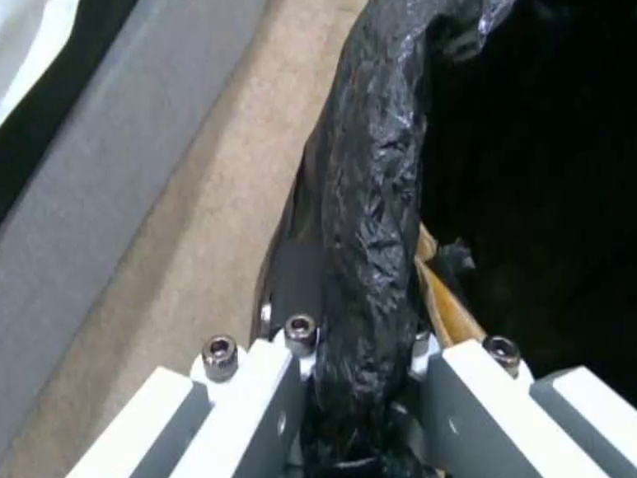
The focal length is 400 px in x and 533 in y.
1. Is pixel (x=183, y=280) more in the foreground than pixel (x=71, y=214)?
Options: No | Yes
No
2. Q: distance between pixel (x=71, y=214) and pixel (x=124, y=151)?
Options: 1 cm | 8 cm | 2 cm | 4 cm
8 cm
3. Judge whether pixel (x=155, y=330) lies more than 40 cm away from the camera.
Options: Yes | No
Yes
4. What depth does the camera see pixel (x=144, y=324) at?
Options: 50 cm | 24 cm
50 cm
5. Quick check: how far is pixel (x=189, y=273) from pixel (x=144, y=324)?
Options: 14 cm | 7 cm
7 cm
